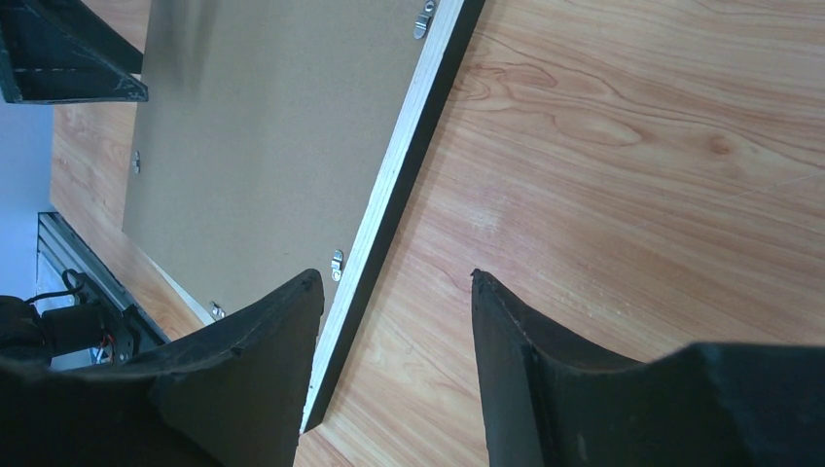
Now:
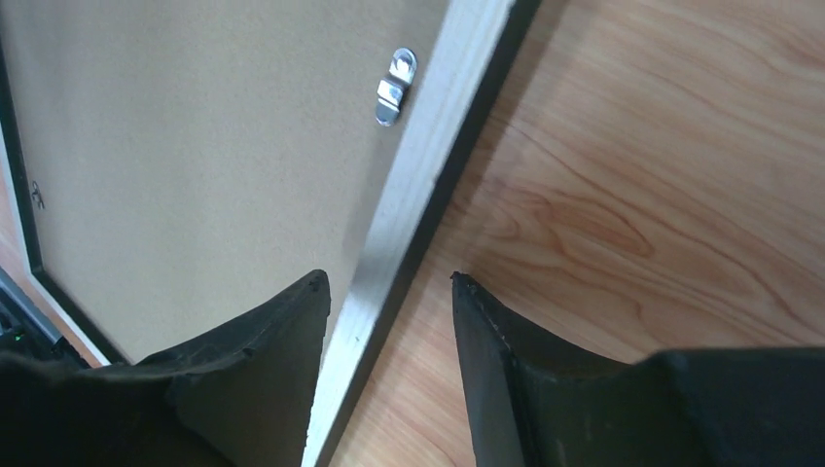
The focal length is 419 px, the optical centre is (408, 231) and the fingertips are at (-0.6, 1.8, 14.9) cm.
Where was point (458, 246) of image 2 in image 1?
[457, 111]
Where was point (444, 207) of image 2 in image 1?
[448, 90]
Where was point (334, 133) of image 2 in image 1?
[387, 52]
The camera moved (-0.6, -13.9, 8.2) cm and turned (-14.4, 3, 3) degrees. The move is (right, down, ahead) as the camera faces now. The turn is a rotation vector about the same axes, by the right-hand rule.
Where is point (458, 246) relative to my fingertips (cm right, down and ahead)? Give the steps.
Match in image 1: (457, 111)
Lens distortion: small
Corrected for the turn = (457, 111) rotated by (14.4, -3, -3) degrees = (429, -16)
Shift in y = -16 - 246 = -262 px
Pixels from centre = -16 - 231 = -247 px
Depth = (focal length × move down - pixels from centre × move ahead) / shift = (419 × (-13.9) - (-247) × 8.2) / (-262) = (-5824.1 - (-2025.4)) / (-262) = -3798.7 / (-262) = 14.5 cm
Right of the camera = (x - centre x) × depth / focal length = (458 - 408) × 14.5 / 419 = 1.7 cm
Down from the camera = (y - centre y) × depth / focal length = (246 - 231) × 14.5 / 419 = 0.5 cm
From the fingertips = (right, down, depth) - fingertips = (1.7, 0.5, 14.5) - (-0.6, 1.8, 14.9) = (2.3, -1.3, -0.4) cm
Would closing now pinch that exact spot? maybe
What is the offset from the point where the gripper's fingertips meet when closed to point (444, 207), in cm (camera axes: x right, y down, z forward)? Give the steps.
Match in image 1: (448, 90)
Lens distortion: small
Corrected for the turn = (448, 90) rotated by (14.4, -3, -3) degrees = (418, -42)
Shift in y = -42 - 207 = -249 px
Pixels from centre = -42 - 231 = -273 px
Depth = (focal length × move down - pixels from centre × move ahead) / shift = (419 × (-13.9) - (-273) × 8.2) / (-249) = (-5824.1 - (-2238.6)) / (-249) = -3585.5 / (-249) = 14.4 cm
Right of the camera = (x - centre x) × depth / focal length = (444 - 408) × 14.4 / 419 = 1.2 cm
Down from the camera = (y - centre y) × depth / focal length = (207 - 231) × 14.4 / 419 = -0.8 cm
From the fingertips = (right, down, depth) - fingertips = (1.2, -0.8, 14.4) - (-0.6, 1.8, 14.9) = (1.8, -2.6, -0.5) cm
Would closing now pinch that exact spot? no
